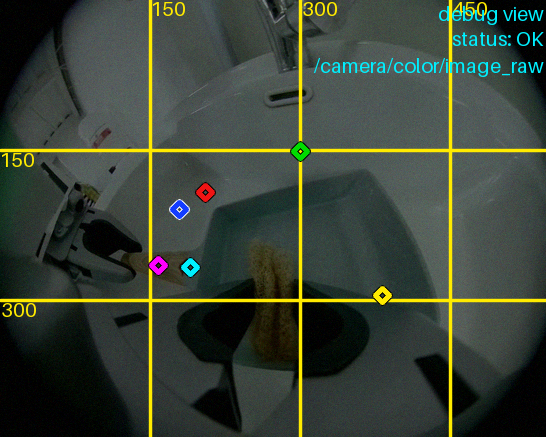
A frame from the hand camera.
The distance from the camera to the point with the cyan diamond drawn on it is 12 cm.
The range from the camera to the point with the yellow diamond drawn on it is 8 cm.
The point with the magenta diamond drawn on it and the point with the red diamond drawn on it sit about 17 cm from each other.
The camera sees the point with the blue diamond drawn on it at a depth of 25 cm.
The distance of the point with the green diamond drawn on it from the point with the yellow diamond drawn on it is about 17 cm.
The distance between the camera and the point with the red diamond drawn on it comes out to 24 cm.
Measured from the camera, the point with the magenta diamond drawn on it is 12 cm away.
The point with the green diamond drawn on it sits 14 cm from the camera.
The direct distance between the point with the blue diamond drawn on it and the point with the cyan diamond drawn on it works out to 19 cm.
